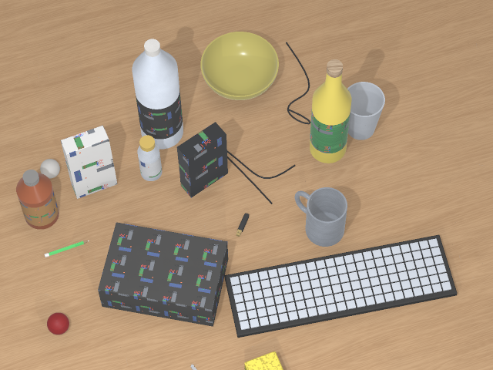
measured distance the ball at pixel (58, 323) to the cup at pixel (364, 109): 2.5 ft
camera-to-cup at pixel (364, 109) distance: 9.4 ft
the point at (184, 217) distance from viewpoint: 9.1 ft
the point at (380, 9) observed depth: 9.9 ft
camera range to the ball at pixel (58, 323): 8.6 ft
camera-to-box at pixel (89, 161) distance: 8.8 ft
